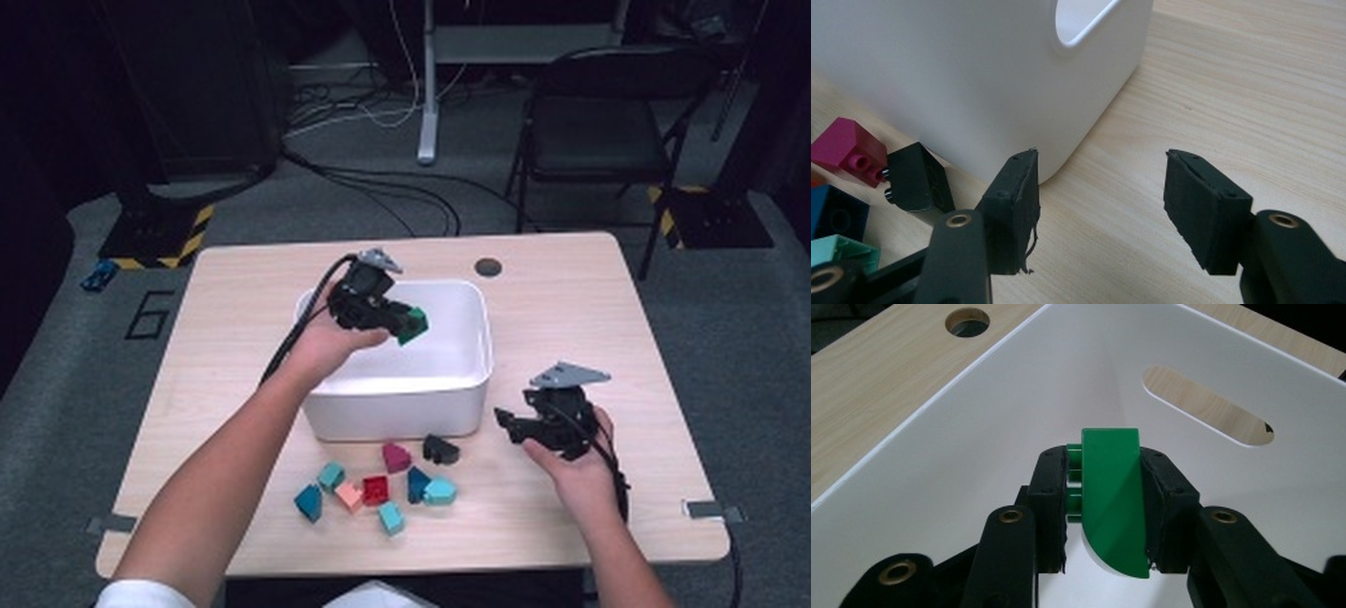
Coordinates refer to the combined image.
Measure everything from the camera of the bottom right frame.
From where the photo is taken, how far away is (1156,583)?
218 mm

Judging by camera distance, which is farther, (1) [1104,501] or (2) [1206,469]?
(2) [1206,469]

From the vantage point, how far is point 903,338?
0.306 meters

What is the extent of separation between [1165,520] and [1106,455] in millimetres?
33

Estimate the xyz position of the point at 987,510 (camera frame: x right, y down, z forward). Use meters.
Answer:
(-0.059, 0.035, 0.187)

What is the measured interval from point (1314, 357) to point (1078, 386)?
33.6 cm

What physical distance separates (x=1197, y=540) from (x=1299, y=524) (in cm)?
15.3

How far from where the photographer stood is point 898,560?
2.38 inches

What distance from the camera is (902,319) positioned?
1.042 feet

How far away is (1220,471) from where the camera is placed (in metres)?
0.206

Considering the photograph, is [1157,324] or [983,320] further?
[983,320]

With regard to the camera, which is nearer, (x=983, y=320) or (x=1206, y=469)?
(x=1206, y=469)

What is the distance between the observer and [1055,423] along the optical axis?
0.213m

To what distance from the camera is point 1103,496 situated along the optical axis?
95mm

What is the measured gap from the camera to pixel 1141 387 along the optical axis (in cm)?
19.1

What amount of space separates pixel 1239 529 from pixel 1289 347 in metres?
0.398

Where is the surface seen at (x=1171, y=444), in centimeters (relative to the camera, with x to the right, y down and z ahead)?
(6.9, -0.8, 21.6)
